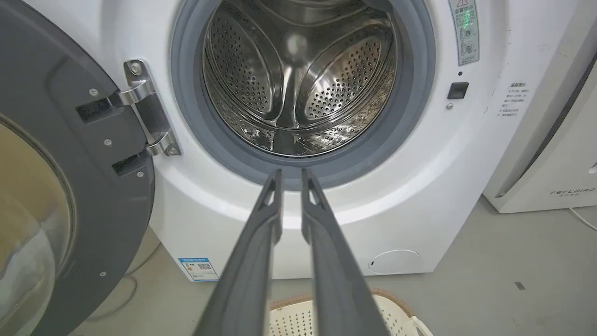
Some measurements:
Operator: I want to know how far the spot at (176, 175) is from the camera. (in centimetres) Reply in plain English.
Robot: I'd say 37.5 cm.
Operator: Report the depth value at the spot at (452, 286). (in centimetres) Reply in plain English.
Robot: It's roughly 54.8 cm from the lens.
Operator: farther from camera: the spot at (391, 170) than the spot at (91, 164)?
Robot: yes
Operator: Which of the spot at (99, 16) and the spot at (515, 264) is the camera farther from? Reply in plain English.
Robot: I think the spot at (515, 264).
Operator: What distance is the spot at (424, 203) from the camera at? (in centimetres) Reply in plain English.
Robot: 39.7 cm or so.
